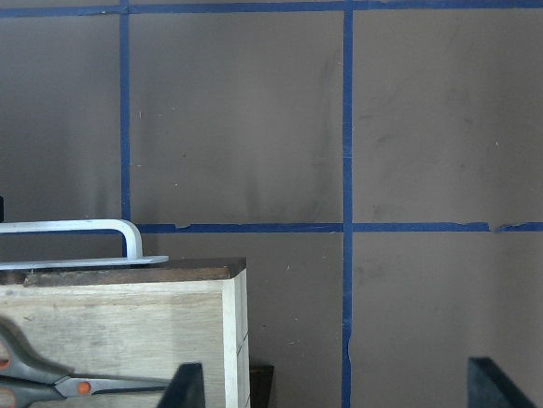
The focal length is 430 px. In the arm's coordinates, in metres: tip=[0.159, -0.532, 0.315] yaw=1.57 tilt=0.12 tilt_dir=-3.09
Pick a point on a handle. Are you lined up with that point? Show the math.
Handle: pixel (17, 395)
Spot straight below the gripper: (316, 270)
Gap right in the picture: about -0.253 m
Gap up in the picture: about -0.086 m
Picture right, in the arm's axes = (cos(yaw), sin(yaw)) = (cos(1.57), sin(1.57)) = (0.001, 1.000)
Picture up, in the arm's axes = (-sin(yaw), cos(yaw)) = (-1.000, 0.001)
Move = gap right * picture right + gap up * picture up = -0.253 * (0.001, 1.000) + (-0.086) * (-1.000, 0.001) = (0.086, -0.253) m
Goal = tip + move = (0.159, -0.532) + (0.086, -0.253) = (0.245, -0.785) m
Length of the move = sqrt(0.086^2 + (-0.253)^2) = 0.267 m
Lined up (within 0.02 m)? 0.267 >= 0.02, so no
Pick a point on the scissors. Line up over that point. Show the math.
Scissors: pixel (30, 379)
Spot straight below the gripper: (316, 270)
Gap right in the picture: about -0.243 m
Gap up in the picture: about -0.074 m
Picture right, in the arm's axes = (cos(yaw), sin(yaw)) = (cos(1.57), sin(1.57)) = (0.001, 1.000)
Picture up, in the arm's axes = (-sin(yaw), cos(yaw)) = (-1.000, 0.001)
Move = gap right * picture right + gap up * picture up = -0.243 * (0.001, 1.000) + (-0.074) * (-1.000, 0.001) = (0.074, -0.243) m
Goal = tip + move = (0.159, -0.532) + (0.074, -0.243) = (0.233, -0.775) m
Length of the move = sqrt(0.074^2 + (-0.243)^2) = 0.254 m
Lined up already (within 0.02 m)? 0.254 >= 0.02, so no
